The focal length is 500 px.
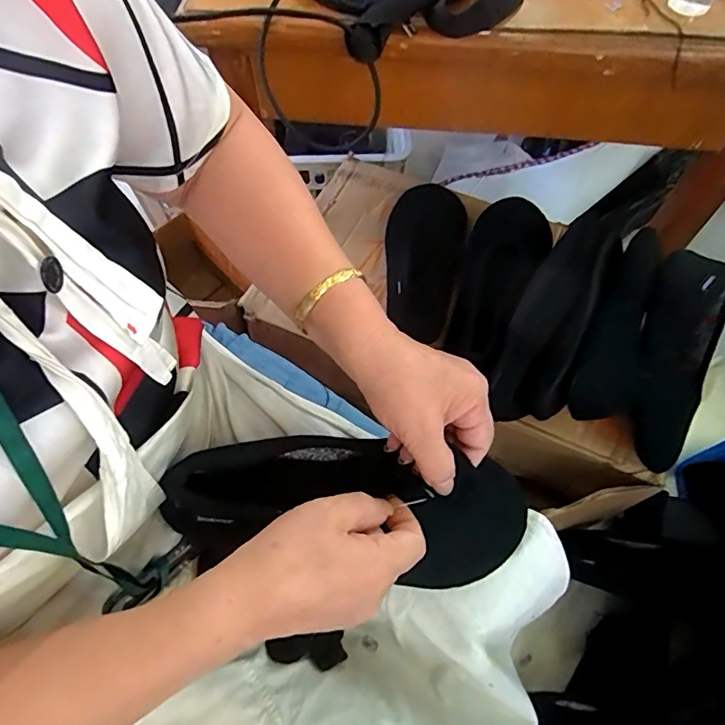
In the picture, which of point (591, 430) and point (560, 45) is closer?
point (560, 45)

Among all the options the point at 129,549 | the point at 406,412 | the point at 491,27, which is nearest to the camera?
the point at 406,412

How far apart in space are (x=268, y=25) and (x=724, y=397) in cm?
99.4

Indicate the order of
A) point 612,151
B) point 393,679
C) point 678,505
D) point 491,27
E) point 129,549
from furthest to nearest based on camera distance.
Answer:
point 612,151
point 678,505
point 491,27
point 393,679
point 129,549

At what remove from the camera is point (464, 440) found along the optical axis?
1.118 feet

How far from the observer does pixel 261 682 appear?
34.8cm

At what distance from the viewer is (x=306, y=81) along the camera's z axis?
0.515m

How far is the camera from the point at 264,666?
0.360 meters

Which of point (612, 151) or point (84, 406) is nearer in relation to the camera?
point (84, 406)

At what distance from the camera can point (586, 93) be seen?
0.469 m

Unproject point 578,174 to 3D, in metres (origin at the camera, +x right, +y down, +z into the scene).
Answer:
(0.420, -0.365, 0.974)

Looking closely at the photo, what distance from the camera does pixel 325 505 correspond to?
296 mm

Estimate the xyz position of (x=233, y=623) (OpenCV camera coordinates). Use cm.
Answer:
(-6.6, 13.3, 25.4)

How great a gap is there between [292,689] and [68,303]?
0.299 metres

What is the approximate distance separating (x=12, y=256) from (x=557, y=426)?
0.547 metres

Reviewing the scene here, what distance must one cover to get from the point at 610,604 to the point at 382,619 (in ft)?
1.623

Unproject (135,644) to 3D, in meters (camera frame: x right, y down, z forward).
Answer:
(-0.111, 0.138, 0.244)

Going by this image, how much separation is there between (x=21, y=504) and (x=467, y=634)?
0.287m

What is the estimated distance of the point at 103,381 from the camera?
25.7 cm

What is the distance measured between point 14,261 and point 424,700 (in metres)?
0.413

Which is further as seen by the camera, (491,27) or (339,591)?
(491,27)

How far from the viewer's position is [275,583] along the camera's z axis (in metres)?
0.263

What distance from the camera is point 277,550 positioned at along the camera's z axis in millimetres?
270
